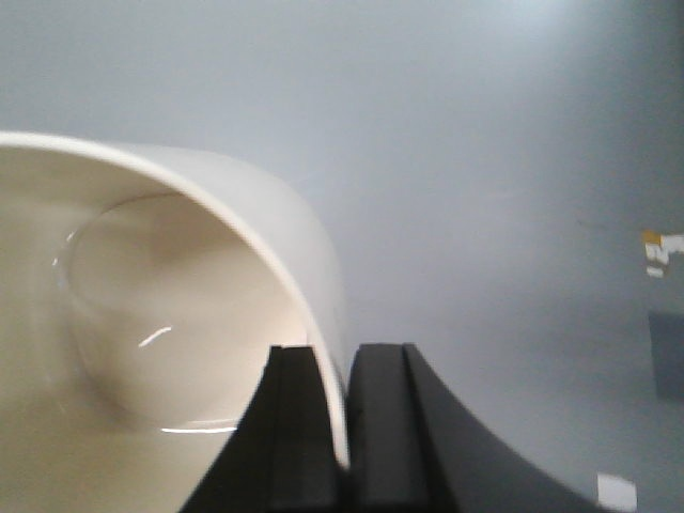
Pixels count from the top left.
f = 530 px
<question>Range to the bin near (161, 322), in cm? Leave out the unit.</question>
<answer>17.6</answer>
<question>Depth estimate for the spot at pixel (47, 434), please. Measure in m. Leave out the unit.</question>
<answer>0.162</answer>
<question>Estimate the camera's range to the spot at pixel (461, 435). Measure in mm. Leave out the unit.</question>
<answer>79</answer>
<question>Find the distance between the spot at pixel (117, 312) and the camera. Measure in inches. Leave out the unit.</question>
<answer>6.9</answer>
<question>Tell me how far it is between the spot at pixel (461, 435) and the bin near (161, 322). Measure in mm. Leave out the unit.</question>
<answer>124</answer>
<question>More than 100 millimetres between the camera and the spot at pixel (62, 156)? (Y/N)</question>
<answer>Y.</answer>
